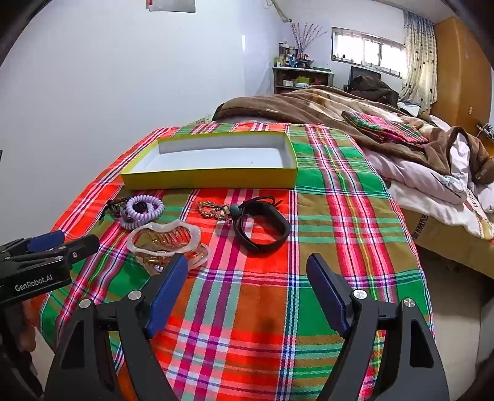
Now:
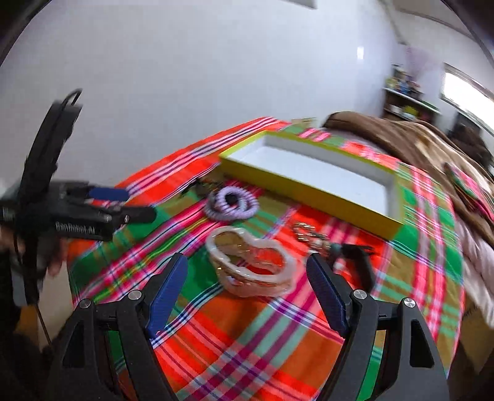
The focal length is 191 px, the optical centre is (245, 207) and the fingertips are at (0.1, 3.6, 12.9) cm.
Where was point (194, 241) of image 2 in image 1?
[120, 252]
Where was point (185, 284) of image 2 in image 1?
[125, 290]
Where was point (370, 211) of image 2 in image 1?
[265, 169]
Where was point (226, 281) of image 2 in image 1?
[154, 271]
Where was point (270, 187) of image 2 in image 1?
[172, 185]
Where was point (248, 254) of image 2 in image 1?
[165, 244]
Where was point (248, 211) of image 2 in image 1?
[155, 210]
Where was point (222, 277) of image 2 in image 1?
[151, 270]
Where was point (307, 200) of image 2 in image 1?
[207, 183]
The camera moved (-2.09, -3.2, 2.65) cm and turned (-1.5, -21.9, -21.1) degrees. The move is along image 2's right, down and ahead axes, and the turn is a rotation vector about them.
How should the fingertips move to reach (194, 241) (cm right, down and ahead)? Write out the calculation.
Same point in image 1: (120, 252)
Lens distortion: significant, but it mostly cancels in the depth
Without the rotation = (120, 252) rotated by (1.5, 21.9, 21.1) degrees = (200, 212)
Disparity in y = 212 - 241 = -29 px
Pixels from centre = 212 - 207 = 5 px
Depth = (focal length * move down - pixels from centre * move ahead) / disparity = (191 * (-3.2) - 5 * 2.65) / (-29) = (-611.2 - 13.25) / (-29) = -624.45 / (-29) = 21.5 cm
Right of the camera: about -5.9 cm
Down from the camera: about 4.0 cm
Offset = (right, down, depth) - fingertips = (-5.9, 4.0, 21.5) - (0.1, 3.6, 12.9) = (-6.0, 0.4, 8.6) cm
Would closing now pinch that exact spot? no
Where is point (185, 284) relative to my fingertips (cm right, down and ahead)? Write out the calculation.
Same point in image 1: (125, 290)
Lens distortion: significant, but it mostly cancels in the depth
Without the rotation = (125, 290) rotated by (1.5, 21.9, 21.1) degrees = (193, 243)
Disparity in y = 243 - 284 = -41 px
Pixels from centre = 243 - 207 = 36 px
Depth = (focal length * move down - pixels from centre * move ahead) / disparity = (191 * (-3.2) - 36 * 2.65) / (-41) = (-611.2 - 95.4) / (-41) = -706.6 / (-41) = 17.2 cm
Right of the camera: about -5.9 cm
Down from the camera: about 7.7 cm
Offset = (right, down, depth) - fingertips = (-5.9, 7.7, 17.2) - (0.1, 3.6, 12.9) = (-6.0, 4.1, 4.3) cm
Would closing now pinch that exact spot? no
